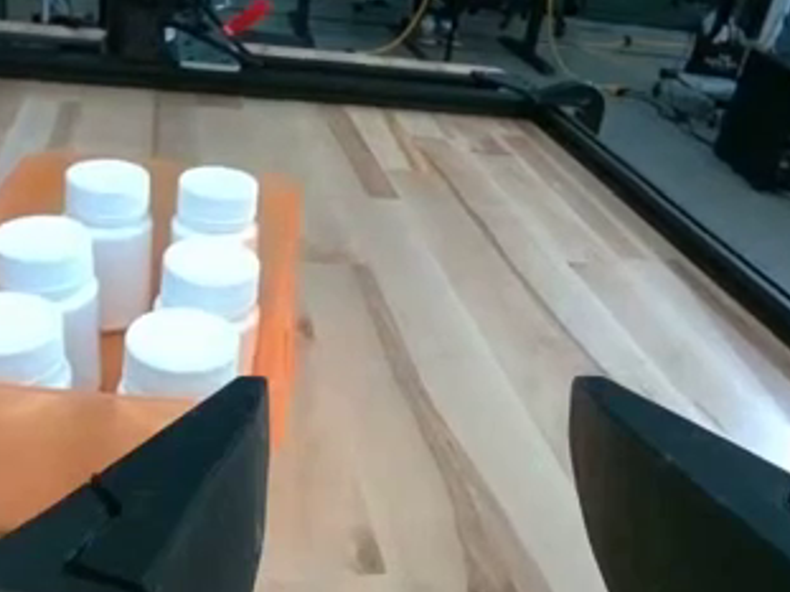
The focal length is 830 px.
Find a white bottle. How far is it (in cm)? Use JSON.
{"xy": [107, 184], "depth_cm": 33.2}
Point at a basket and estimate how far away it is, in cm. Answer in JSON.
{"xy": [6, 445], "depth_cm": 23.8}
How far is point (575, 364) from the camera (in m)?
0.419
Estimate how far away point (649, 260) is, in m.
0.543
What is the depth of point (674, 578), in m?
0.080
